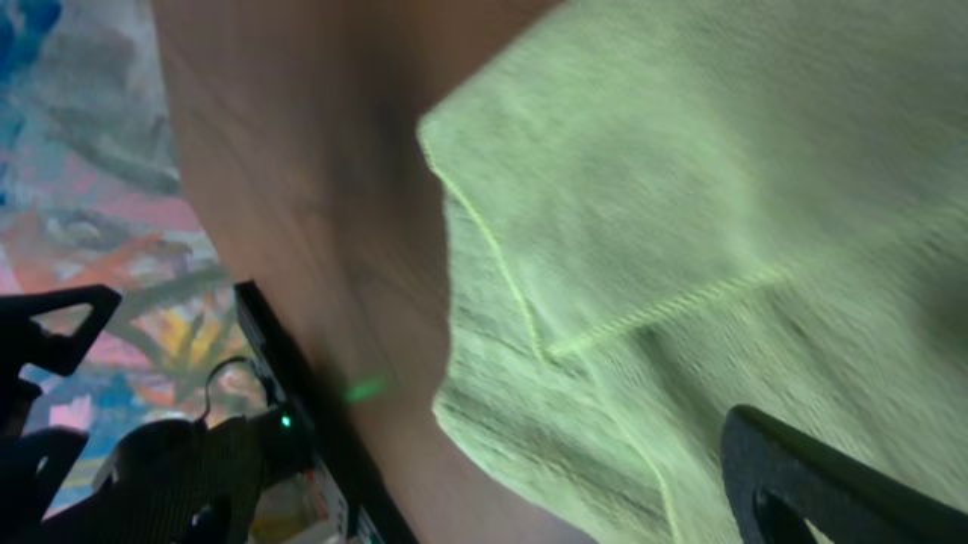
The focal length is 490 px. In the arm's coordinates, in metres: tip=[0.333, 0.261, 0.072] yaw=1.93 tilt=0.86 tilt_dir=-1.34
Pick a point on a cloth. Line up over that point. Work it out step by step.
Cloth: pixel (698, 156)
Going straight down, the gripper lands at: (690, 328)
Error right in the image ≈ -0.003 m
Error up in the image ≈ 0.050 m
Image right, in the arm's axes = (cos(yaw), sin(yaw)) = (cos(1.93), sin(1.93)) = (-0.352, 0.936)
Image up, in the arm's axes = (-sin(yaw), cos(yaw)) = (-0.936, -0.352)
Move = error right * image right + error up * image up = -0.003 * (-0.352, 0.936) + 0.050 * (-0.936, -0.352) = (-0.046, -0.020) m
New position = tip + move = (0.333, 0.261) + (-0.046, -0.020) = (0.287, 0.241) m
Length of the move = sqrt((-0.046)^2 + (-0.020)^2) = 0.050 m
Already lined up (within 0.02 m)? 0.050 >= 0.02, so no
